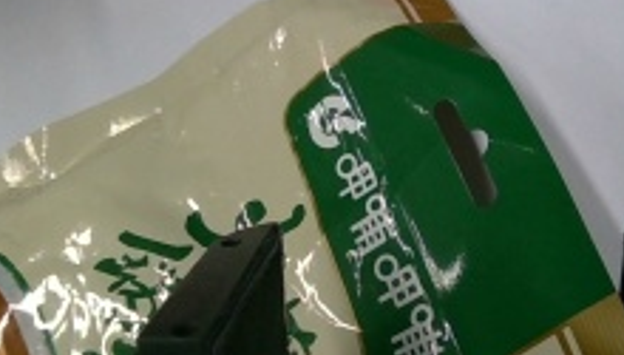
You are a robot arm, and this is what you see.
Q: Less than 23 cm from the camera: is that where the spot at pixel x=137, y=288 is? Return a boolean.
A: True
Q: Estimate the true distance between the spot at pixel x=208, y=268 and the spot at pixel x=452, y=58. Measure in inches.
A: Around 2.7 in.
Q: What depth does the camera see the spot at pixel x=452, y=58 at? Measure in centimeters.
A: The spot at pixel x=452, y=58 sits about 12.6 cm away.
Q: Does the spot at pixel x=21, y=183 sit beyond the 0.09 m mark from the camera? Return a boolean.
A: True
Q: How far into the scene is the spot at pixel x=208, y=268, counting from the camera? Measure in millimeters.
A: It's about 89 mm away.
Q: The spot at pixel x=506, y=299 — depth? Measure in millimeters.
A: Depth: 101 mm.
